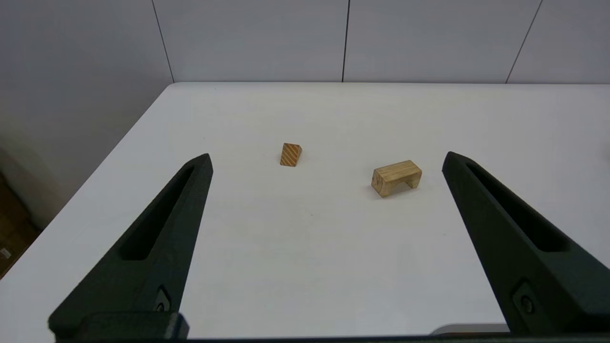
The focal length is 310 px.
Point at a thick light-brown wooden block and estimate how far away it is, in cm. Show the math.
Position in the image: (401, 172)
Edge pixels: (372, 185), (420, 170)
Size in pixels = √((420 - 372)² + (185 - 170)²) = 50 px
True size ≈ 6.8 cm
Depth = focal length · true size / size in pixels = 310 · 6.8 / 50 = 42.2 cm
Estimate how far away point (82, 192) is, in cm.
41.4
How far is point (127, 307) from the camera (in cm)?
6.2
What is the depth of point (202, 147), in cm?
50.5
